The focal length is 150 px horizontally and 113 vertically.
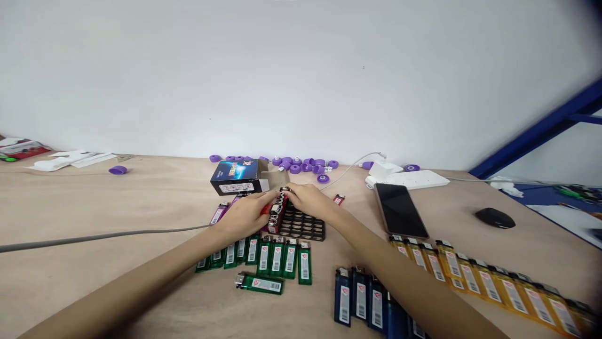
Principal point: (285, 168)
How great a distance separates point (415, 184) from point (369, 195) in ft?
0.475

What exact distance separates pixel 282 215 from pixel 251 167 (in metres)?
0.192

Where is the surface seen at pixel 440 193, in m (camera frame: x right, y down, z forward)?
(0.450, 0.098, 0.422)

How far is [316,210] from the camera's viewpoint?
27.7 cm

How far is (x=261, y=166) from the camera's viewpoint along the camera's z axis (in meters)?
0.501

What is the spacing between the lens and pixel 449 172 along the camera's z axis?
53.7 cm

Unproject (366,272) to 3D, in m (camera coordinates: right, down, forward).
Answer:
(0.139, 0.234, 0.248)

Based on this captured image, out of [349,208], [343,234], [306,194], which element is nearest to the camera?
[343,234]

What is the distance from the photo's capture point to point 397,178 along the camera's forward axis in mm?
452

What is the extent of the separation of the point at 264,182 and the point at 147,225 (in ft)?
0.993

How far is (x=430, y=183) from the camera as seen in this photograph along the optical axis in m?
0.436

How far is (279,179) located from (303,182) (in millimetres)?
80

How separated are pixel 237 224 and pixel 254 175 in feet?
0.584

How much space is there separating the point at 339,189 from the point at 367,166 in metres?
0.179

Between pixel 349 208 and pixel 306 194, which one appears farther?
pixel 349 208

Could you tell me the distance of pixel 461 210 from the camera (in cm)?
37.0

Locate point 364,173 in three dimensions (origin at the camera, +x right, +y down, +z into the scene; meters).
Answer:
(0.282, 0.025, 0.514)

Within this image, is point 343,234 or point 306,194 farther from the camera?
point 306,194

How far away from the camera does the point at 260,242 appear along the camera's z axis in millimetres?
296

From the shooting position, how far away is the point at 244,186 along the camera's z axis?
40.0cm

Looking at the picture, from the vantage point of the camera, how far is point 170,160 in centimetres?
61.1

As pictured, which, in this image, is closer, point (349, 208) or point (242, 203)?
point (242, 203)

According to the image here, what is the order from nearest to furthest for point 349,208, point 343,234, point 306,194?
1. point 343,234
2. point 306,194
3. point 349,208
